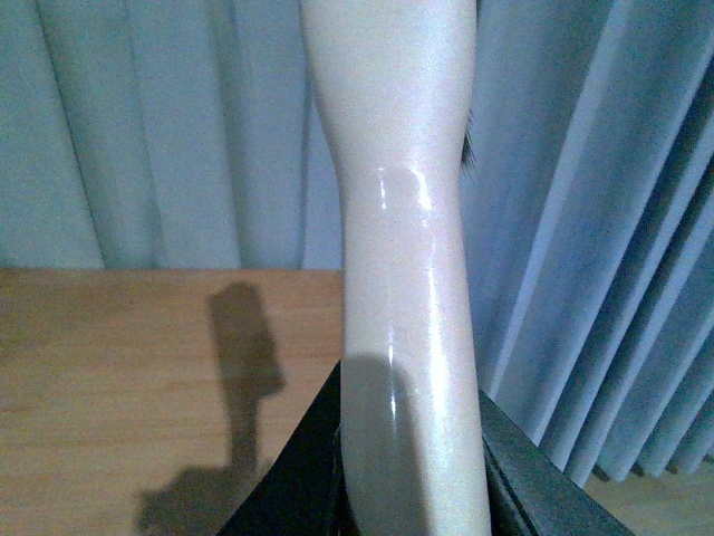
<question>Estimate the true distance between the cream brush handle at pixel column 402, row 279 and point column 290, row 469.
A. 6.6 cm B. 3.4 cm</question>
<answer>B</answer>
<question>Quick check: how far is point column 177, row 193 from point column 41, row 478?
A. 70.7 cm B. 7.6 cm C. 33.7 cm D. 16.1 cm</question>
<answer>C</answer>
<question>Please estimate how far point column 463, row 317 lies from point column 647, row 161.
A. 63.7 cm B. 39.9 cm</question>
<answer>A</answer>
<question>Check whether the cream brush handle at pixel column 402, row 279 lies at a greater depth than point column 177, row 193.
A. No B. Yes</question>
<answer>A</answer>
